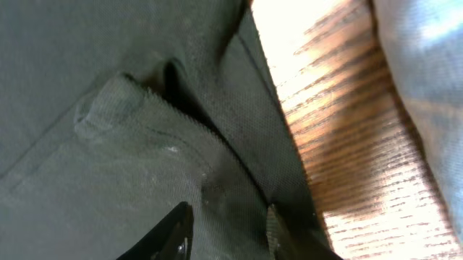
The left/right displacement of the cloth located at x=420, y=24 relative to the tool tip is 1.5 inches right.
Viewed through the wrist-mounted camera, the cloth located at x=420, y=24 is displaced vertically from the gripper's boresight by 2.8 inches up.
